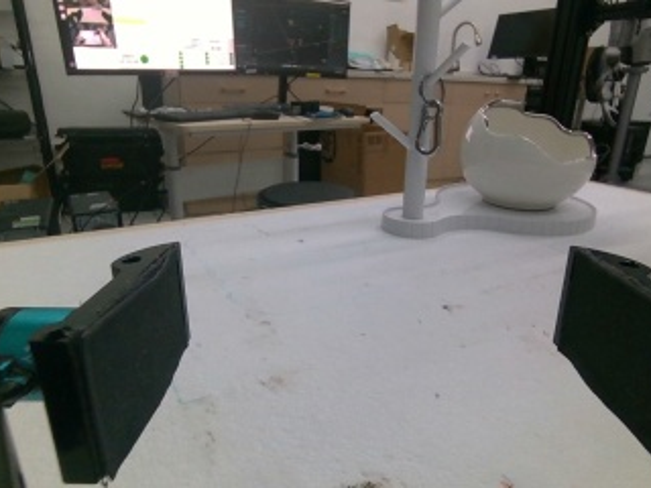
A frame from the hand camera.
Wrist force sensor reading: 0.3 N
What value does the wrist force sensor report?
The wrist force sensor reports 0.3 N.

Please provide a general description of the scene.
Two dark gripper fingers extend over a white, slightly marked work surface. Toward the back of this surface are a pale branched stand and a white bowl with a wavy rim. Behind it is a cluttered room with desks, monitors, and various pieces of equipment.

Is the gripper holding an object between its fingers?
No, the space between the gripper's fingers is empty.

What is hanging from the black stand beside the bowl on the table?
The stand is white, and a carabiner hangs from it.

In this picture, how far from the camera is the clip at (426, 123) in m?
Around 0.401 meters.

